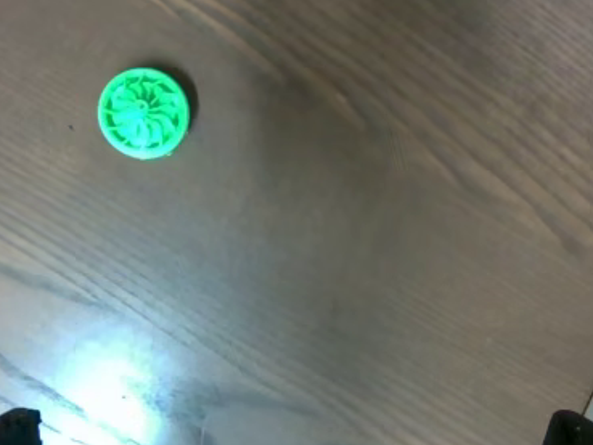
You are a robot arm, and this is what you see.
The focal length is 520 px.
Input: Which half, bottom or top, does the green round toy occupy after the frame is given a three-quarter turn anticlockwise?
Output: top
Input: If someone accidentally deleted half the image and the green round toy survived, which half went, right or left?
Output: right
